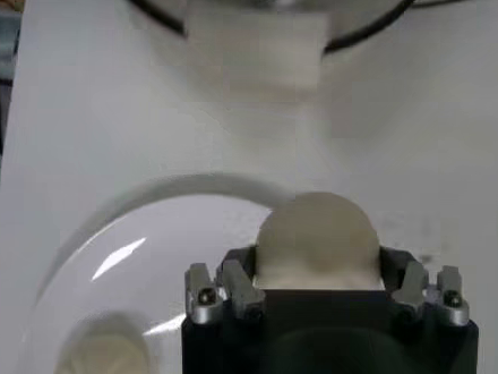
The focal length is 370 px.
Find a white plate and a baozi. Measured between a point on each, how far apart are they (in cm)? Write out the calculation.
White plate: at (68, 286), depth ≈ 34.2 cm
Baozi: at (316, 241), depth ≈ 22.0 cm
Gap in the image plane ≈ 23.5 cm
Depth gap = 34.2 − 22.0 = 12.2 cm
Total distance = √(gap in the image plane² + depth gap²) = √(23.5² + 12.2²) = 26.5 cm
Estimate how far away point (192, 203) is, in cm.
36.6
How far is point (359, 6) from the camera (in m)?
0.222
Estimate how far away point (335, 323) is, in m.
0.143
